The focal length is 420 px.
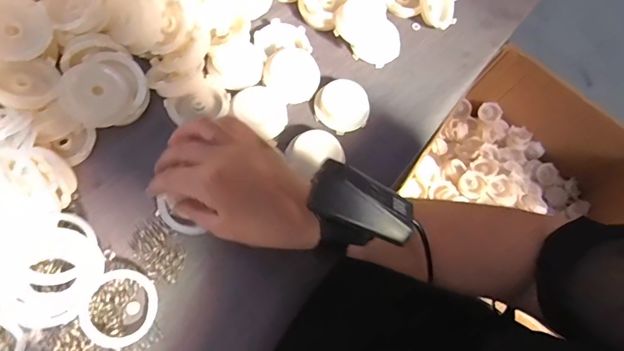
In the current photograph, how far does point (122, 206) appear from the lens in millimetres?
347

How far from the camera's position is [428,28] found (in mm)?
465

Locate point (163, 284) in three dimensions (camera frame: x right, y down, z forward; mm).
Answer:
(-116, 85, 327)

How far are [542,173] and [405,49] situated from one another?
29.90 inches

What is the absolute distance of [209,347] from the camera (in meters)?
0.33

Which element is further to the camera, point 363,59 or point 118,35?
point 363,59

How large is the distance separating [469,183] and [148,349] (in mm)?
726

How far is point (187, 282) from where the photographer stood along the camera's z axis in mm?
335

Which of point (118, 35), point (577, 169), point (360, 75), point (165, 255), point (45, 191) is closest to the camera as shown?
point (45, 191)

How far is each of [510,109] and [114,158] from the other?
953 mm

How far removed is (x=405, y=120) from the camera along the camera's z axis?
0.43m

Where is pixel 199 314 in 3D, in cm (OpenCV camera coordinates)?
(-9.0, 11.1, 33.4)

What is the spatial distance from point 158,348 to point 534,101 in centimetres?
96.0

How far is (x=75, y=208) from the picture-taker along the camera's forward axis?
0.34 meters

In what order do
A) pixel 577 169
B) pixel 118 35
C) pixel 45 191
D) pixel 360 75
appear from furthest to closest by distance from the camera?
pixel 577 169 > pixel 360 75 > pixel 118 35 > pixel 45 191

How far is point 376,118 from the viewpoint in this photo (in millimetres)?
425

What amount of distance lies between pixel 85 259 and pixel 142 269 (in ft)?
0.14

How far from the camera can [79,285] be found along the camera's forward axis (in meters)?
0.30

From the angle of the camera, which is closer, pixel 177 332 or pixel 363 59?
pixel 177 332

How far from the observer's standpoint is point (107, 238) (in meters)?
0.34

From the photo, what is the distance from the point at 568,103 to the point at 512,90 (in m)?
0.12

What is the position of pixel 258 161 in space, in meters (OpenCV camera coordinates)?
(-0.037, -0.010, 0.292)
